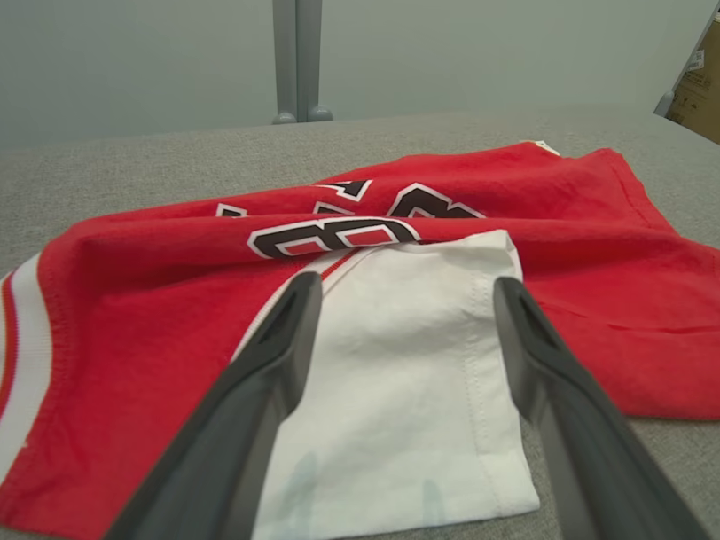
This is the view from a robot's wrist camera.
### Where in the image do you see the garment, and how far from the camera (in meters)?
(x=625, y=315), 0.21 m

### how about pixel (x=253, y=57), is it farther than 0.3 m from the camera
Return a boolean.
True

